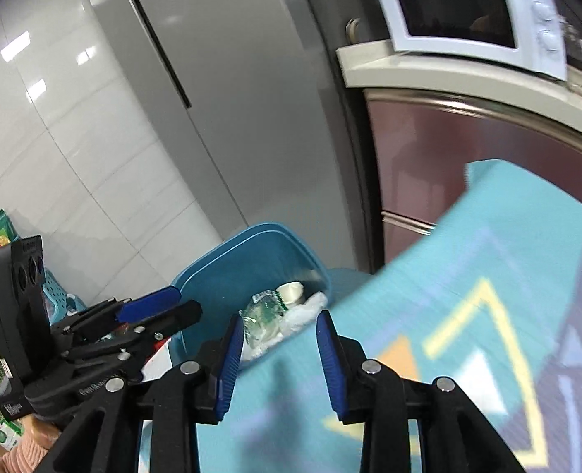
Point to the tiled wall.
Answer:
[49, 136]

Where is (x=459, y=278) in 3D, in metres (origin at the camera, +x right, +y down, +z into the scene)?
(0.119, 0.027, 0.148)

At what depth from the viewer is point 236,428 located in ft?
0.397

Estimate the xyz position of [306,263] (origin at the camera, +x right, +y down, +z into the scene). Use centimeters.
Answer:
(1.9, 3.2, 30.0)

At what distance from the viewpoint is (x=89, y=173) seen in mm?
843

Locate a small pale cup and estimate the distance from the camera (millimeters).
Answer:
[291, 291], 354 millimeters

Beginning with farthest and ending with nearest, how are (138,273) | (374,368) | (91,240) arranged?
(138,273)
(91,240)
(374,368)

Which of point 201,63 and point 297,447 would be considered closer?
point 297,447

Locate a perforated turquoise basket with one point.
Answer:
(56,298)

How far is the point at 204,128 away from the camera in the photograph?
0.725 metres

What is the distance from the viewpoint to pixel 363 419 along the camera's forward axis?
0.202ft

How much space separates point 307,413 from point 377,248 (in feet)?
2.259

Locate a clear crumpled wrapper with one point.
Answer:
(264,315)

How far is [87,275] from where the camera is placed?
939 mm

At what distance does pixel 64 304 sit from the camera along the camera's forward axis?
726mm

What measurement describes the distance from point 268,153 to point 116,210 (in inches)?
33.37

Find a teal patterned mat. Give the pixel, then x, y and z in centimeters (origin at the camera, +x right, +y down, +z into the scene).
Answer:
(483,302), at (12.9, 4.0, 12.9)

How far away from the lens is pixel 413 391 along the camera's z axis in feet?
0.212

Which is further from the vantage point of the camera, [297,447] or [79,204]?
[79,204]

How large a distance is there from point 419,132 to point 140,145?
1.127 meters

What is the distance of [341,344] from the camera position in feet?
0.294

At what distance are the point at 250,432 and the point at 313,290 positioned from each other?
221 mm
